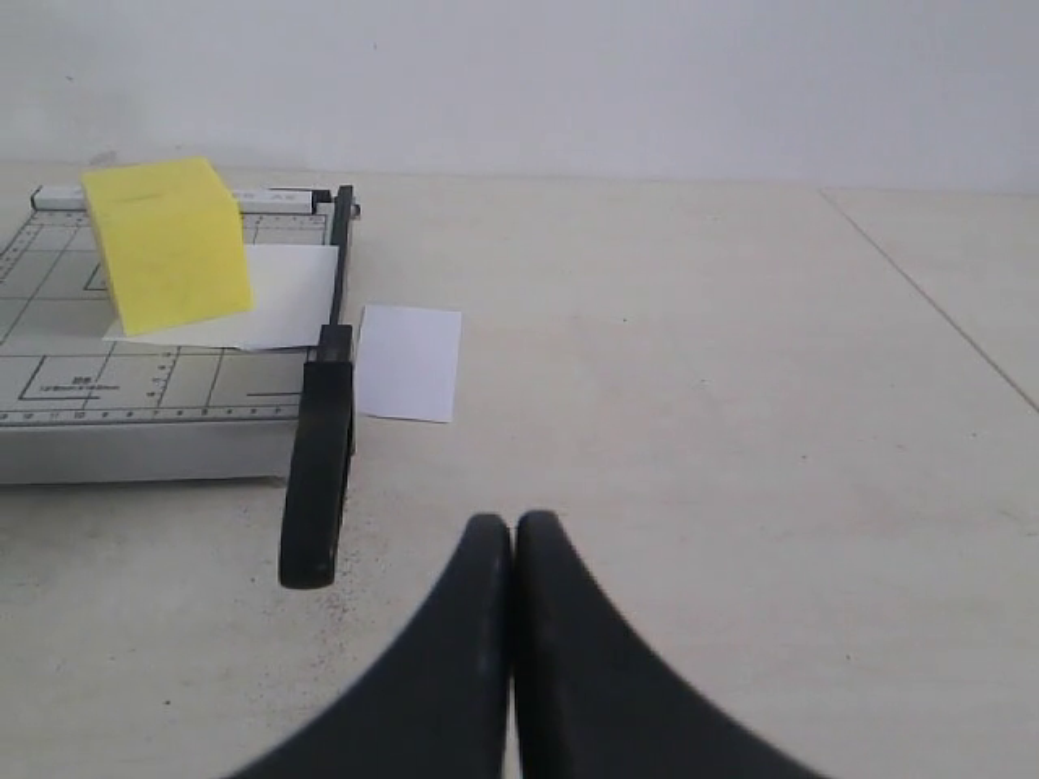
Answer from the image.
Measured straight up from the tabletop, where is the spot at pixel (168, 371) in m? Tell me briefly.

The spot at pixel (168, 371) is 0.038 m above the tabletop.

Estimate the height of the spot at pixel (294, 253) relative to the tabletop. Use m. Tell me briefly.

The spot at pixel (294, 253) is 0.038 m above the tabletop.

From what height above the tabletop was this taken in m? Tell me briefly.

The lens's height over the tabletop is 0.274 m.

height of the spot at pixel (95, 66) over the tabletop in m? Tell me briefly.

The spot at pixel (95, 66) is 0.077 m above the tabletop.

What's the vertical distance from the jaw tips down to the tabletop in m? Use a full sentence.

To bring its tips level with the tabletop, the hand must descend 0.177 m.

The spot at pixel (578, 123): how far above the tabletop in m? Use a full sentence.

Measured up from the tabletop, the spot at pixel (578, 123) is at 0.049 m.

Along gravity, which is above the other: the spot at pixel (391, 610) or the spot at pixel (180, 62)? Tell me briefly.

The one that's higher is the spot at pixel (180, 62).

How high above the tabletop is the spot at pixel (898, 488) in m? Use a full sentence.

Relative to the tabletop, the height of the spot at pixel (898, 488) is 0.000 m.

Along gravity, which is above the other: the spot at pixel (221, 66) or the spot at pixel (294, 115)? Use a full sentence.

Of the spot at pixel (221, 66) and the spot at pixel (294, 115), the spot at pixel (221, 66) is higher.

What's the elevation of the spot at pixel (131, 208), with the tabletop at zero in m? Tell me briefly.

The spot at pixel (131, 208) is 0.098 m above the tabletop.

